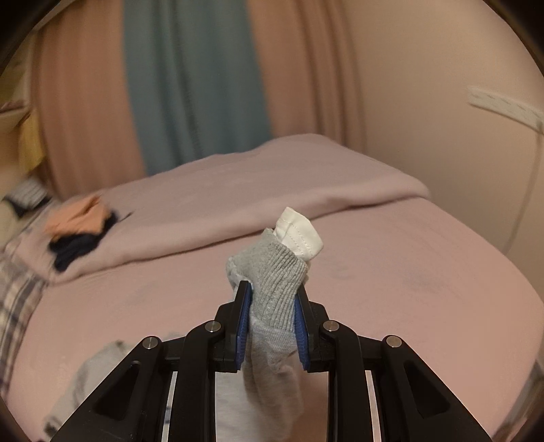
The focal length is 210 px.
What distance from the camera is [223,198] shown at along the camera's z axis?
70.8cm

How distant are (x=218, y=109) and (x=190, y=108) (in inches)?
6.79

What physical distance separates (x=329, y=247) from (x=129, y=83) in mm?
1408

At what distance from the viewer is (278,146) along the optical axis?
1.084 metres

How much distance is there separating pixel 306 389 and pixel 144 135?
141.1 cm

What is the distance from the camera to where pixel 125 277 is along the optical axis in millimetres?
526

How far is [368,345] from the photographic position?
0.230ft

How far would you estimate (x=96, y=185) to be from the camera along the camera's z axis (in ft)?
3.418

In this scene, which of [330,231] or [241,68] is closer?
[330,231]

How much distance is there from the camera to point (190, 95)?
0.957 metres

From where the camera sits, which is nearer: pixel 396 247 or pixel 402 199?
pixel 396 247

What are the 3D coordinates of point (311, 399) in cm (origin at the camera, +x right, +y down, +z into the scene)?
(5.8, 24.4, 23.4)

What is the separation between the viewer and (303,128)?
1.239m

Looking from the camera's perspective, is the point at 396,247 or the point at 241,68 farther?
the point at 241,68

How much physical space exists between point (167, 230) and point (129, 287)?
209 mm

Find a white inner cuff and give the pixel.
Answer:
(299, 231)

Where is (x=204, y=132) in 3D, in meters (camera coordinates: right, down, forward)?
(-0.404, -0.601, 1.106)

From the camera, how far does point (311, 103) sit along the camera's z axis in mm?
1157
